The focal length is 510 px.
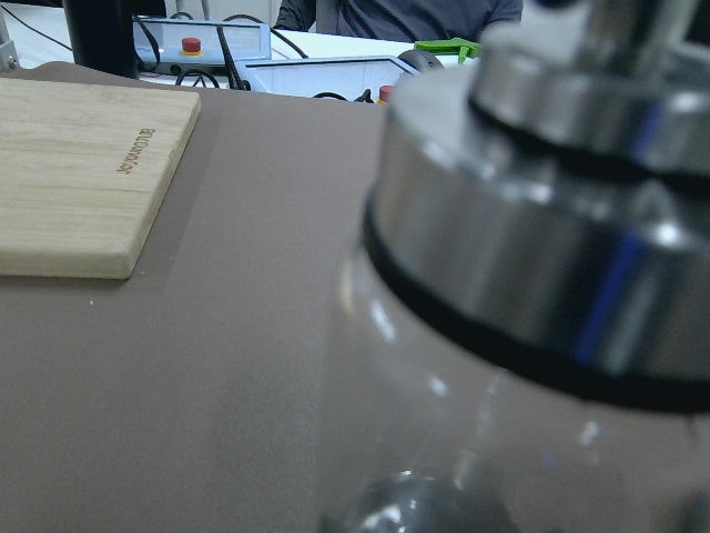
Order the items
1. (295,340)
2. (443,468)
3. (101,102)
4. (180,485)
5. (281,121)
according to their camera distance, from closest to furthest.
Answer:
(180,485) < (443,468) < (295,340) < (101,102) < (281,121)

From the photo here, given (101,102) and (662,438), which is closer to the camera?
(662,438)

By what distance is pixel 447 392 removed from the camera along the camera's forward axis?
23.8cm

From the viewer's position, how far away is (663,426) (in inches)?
9.14

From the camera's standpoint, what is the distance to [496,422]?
0.228 m

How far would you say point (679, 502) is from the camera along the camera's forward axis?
20.1 centimetres

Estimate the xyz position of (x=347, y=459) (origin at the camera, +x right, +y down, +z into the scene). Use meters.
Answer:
(-0.003, 0.078, 0.206)

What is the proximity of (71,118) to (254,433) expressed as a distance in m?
0.301

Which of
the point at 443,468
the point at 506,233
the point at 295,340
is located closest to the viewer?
the point at 443,468

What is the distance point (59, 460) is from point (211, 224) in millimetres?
164

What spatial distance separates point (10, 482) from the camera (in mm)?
179

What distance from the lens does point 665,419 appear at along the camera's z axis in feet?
0.776

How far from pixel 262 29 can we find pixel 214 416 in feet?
2.976

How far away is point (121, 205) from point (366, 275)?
147mm

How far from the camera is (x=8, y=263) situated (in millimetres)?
258

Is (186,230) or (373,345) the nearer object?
(373,345)

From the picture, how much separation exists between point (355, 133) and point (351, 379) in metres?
0.276

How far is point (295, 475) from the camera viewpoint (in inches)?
7.60

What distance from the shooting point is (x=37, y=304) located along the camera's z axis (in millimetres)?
249

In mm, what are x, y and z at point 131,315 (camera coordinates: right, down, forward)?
(-110, 25, 250)

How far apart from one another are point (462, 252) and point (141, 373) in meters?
0.189

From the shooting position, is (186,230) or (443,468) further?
(186,230)

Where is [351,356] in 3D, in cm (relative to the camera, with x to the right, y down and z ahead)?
(-0.3, 4.4, 24.7)
